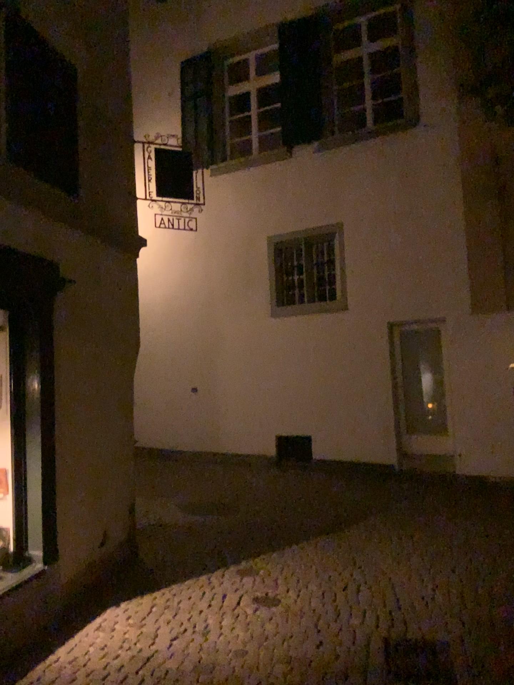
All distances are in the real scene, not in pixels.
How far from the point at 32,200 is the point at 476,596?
4.17 meters

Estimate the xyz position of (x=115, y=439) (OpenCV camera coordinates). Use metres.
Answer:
(-1.21, 0.89, 4.89)

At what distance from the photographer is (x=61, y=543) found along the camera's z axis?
12.9 ft

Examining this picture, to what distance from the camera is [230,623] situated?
12.2 feet

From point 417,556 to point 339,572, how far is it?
75cm

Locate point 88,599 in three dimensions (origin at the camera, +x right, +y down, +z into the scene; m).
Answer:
(-1.20, 1.90, 4.09)

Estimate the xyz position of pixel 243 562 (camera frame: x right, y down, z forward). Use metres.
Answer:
(-0.10, 1.91, 4.77)

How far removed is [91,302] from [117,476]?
153 centimetres

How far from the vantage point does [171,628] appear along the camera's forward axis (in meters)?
3.67

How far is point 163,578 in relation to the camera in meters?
4.52

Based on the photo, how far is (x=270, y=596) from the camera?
4117mm

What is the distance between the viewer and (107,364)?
15.8 ft

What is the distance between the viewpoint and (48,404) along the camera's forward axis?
12.8 feet

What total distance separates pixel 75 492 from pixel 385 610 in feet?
7.74

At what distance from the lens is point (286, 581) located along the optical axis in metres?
4.39

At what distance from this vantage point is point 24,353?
381 centimetres
